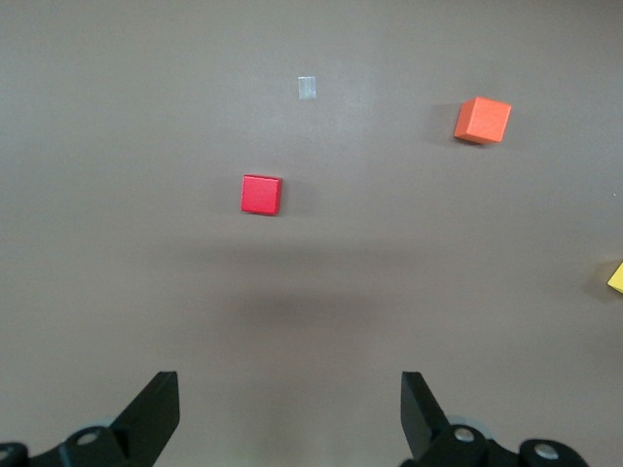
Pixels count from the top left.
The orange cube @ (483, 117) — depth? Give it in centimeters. Its depth is about 49cm.
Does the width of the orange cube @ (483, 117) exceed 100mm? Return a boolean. False
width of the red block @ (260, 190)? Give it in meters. 0.05m or so.
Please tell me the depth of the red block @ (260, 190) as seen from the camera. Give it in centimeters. Around 51cm.
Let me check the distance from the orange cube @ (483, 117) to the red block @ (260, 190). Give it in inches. roughly 12in
